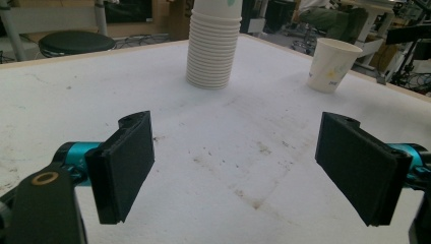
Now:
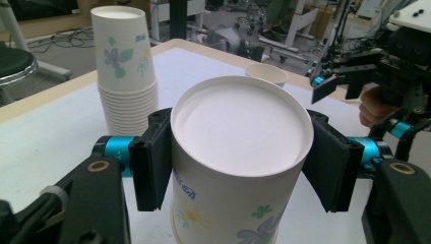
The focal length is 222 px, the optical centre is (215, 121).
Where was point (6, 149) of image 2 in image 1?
[106, 69]
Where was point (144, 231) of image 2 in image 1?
[215, 138]
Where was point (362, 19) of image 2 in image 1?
out of view
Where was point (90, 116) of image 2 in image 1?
[170, 63]
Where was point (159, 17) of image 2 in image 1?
hidden
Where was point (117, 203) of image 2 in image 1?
on the gripper
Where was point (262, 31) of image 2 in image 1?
hidden
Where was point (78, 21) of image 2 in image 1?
[149, 29]
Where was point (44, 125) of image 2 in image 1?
[133, 62]
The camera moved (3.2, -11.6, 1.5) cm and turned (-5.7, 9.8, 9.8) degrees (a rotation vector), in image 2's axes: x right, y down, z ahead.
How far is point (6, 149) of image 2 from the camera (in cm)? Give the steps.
Match in image 1: (106, 69)
Lens distortion: small
With the camera's turn undone = (106, 69) rotated by (5.7, -9.8, -9.8) degrees = (40, 64)
Parallax in y = 64 − 149 = -85 px
Pixels from centre = 64 − 121 = -57 px
Depth = (focal length × move down − pixels from centre × move ahead) / parallax = (222 × (-11.6) − (-57) × 1.5) / (-85) = (-2575.2 − (-85.5)) / (-85) = -2489.7 / (-85) = 29.3 cm
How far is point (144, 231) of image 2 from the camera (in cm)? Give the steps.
Match in image 1: (215, 138)
Lens distortion: small
With the camera's turn undone = (215, 138) rotated by (5.7, -9.8, -9.8) degrees = (178, 119)
Parallax in y = 119 − 231 = -112 px
Pixels from centre = 119 − 121 = -2 px
Depth = (focal length × move down − pixels from centre × move ahead) / parallax = (222 × (-11.6) − (-2) × 1.5) / (-112) = (-2575.2 − (-3)) / (-112) = -2572.2 / (-112) = 23.0 cm
